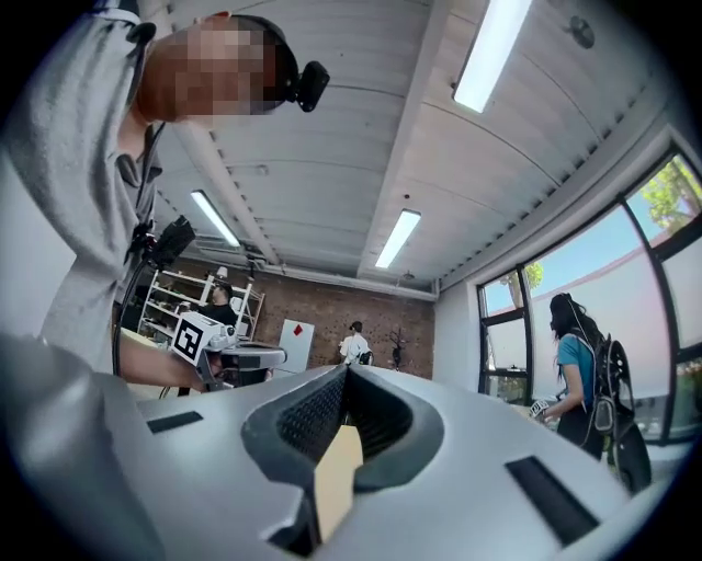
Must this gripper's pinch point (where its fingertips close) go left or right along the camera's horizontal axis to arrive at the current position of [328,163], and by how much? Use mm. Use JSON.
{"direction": "left", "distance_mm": 216}

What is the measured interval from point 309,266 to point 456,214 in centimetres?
303.7

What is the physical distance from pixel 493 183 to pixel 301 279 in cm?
360.1

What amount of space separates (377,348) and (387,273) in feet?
5.219

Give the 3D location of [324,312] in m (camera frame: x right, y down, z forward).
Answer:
(-0.551, 0.631, 3.407)

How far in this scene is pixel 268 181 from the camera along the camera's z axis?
1713mm

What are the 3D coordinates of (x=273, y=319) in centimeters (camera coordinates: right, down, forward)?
(-161.0, 77.1, 325.7)

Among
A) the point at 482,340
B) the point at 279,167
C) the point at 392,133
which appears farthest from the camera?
the point at 482,340

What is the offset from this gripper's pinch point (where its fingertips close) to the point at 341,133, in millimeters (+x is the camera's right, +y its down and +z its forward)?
(-70, -1362, 1051)

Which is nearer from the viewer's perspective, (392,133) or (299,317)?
(392,133)

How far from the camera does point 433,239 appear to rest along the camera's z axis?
2.276 m

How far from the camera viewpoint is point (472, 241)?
82.93 inches

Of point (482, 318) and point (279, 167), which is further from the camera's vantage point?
point (482, 318)

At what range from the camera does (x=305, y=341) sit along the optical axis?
2625 mm

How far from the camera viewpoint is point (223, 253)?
3085mm

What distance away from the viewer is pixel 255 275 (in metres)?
3.526

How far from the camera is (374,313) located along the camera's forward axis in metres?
3.478

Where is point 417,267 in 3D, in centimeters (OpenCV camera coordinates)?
(132.1, -29.3, 313.8)

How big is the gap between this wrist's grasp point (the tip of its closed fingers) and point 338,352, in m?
3.349

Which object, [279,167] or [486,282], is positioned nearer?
[279,167]

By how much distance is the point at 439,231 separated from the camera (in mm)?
2103

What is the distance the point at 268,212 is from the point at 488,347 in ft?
13.645

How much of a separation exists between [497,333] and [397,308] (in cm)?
199.0

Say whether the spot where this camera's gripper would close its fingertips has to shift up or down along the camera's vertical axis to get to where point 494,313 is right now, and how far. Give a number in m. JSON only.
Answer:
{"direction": "down", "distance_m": 0.475}

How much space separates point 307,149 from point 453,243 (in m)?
2.303

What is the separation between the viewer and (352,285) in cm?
339.6

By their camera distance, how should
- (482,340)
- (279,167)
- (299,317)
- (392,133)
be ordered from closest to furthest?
(392,133), (279,167), (482,340), (299,317)
